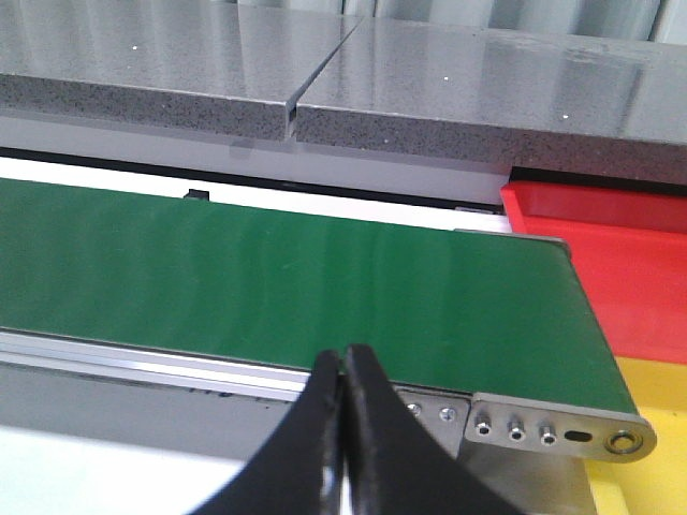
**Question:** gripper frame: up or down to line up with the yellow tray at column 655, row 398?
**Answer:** Go down.

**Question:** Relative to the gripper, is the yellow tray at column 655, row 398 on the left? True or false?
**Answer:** False.

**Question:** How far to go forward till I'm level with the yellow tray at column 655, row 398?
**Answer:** 0.177 m along the approach axis.

